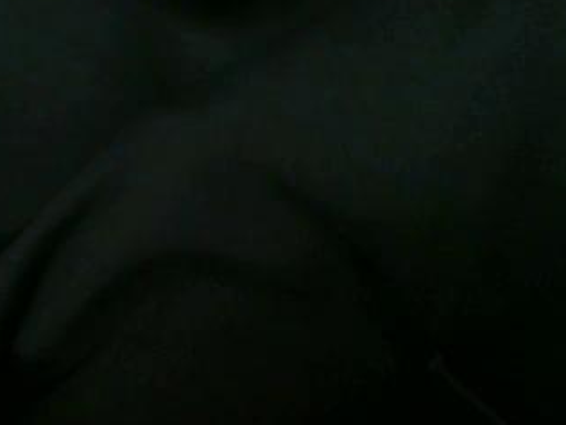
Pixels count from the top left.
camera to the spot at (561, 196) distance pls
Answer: Roughly 5.2 inches.
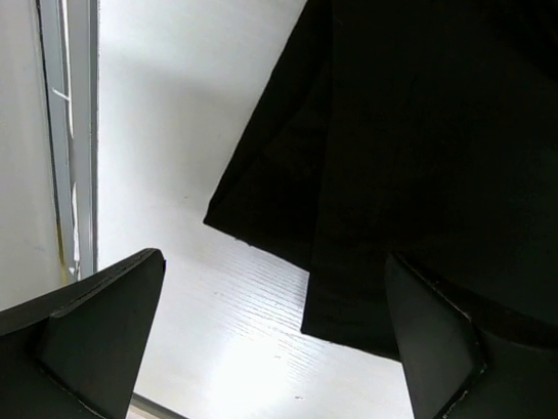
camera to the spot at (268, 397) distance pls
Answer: Roughly 11.5 inches.
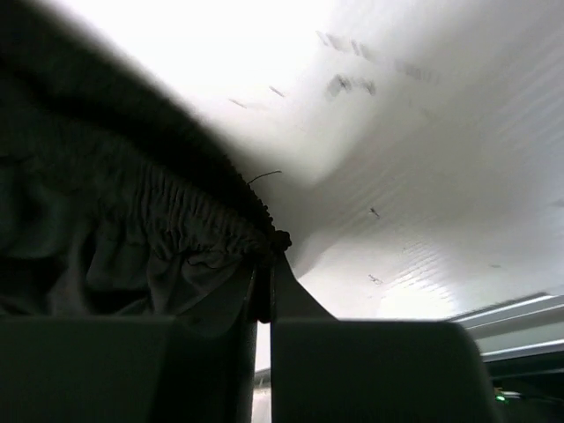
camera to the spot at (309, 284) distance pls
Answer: Roughly 7.7 inches.
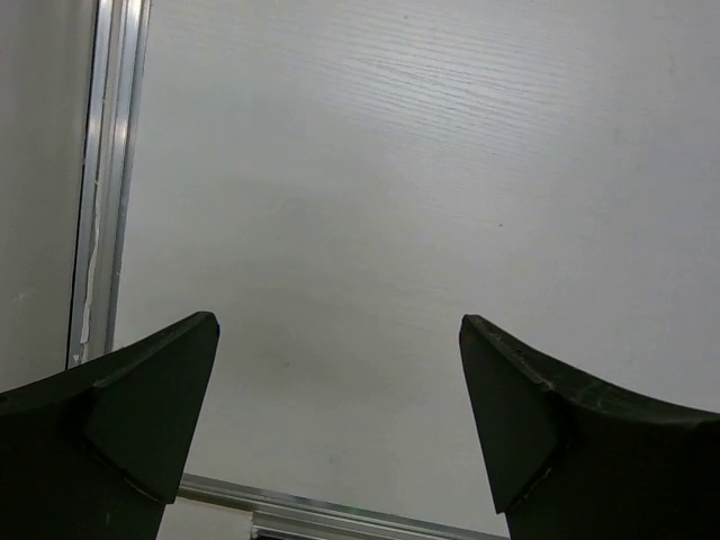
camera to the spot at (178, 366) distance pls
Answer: Roughly 4.7 inches.
